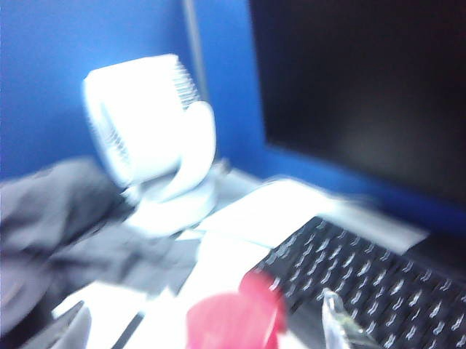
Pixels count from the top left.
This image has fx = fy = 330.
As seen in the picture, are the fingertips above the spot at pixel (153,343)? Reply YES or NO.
YES.
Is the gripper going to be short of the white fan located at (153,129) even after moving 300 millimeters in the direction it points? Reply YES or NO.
YES.
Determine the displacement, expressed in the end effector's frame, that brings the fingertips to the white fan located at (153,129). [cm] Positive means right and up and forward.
[-12.8, -12.5, 40.3]
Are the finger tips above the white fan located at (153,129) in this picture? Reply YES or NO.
NO.
